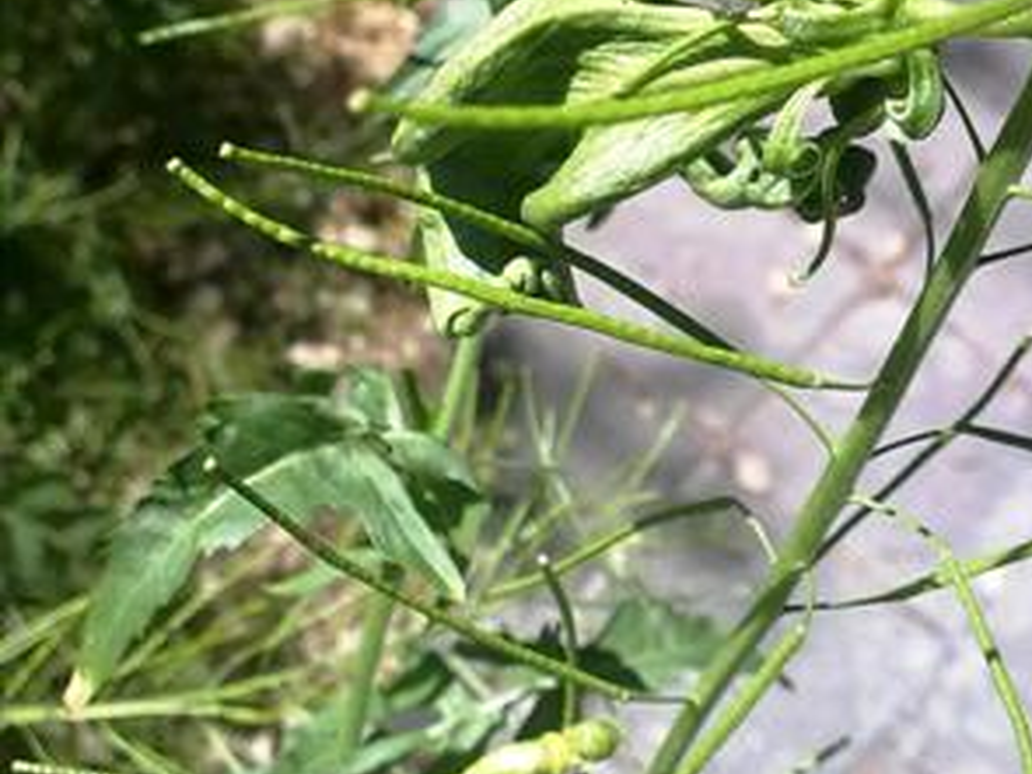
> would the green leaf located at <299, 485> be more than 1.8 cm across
Yes
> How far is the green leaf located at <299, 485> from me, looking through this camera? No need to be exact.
35 cm
